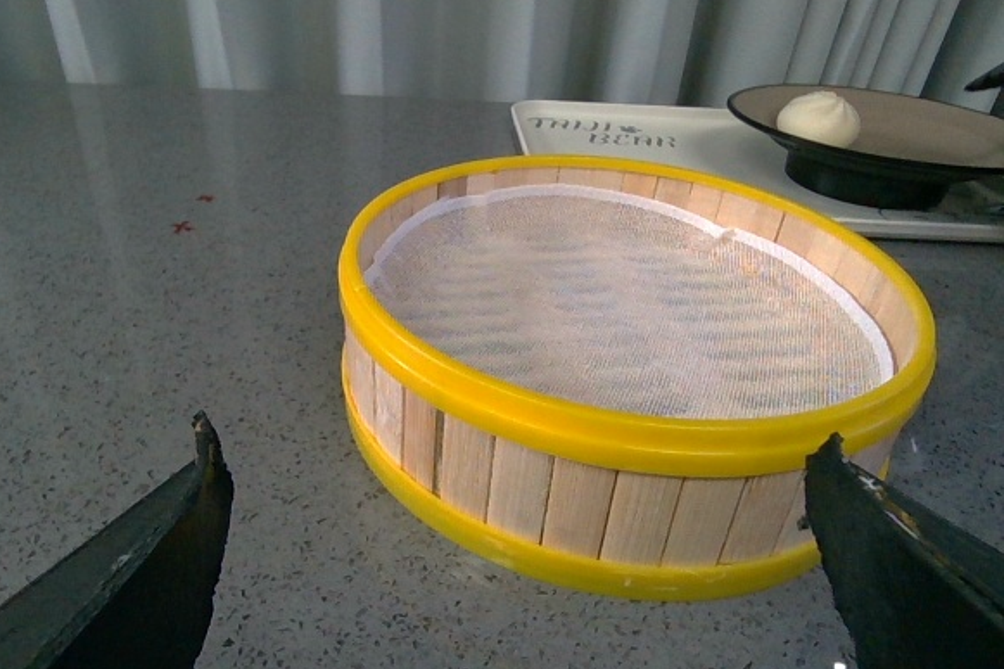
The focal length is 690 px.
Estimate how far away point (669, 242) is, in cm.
35.3
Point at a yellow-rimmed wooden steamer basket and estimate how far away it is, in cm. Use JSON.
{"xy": [621, 502], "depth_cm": 18.9}
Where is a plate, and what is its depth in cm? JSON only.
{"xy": [918, 146], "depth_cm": 52.4}
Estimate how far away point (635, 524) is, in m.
0.193
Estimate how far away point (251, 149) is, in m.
0.561
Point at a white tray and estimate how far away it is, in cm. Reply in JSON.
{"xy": [705, 139], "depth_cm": 64.9}
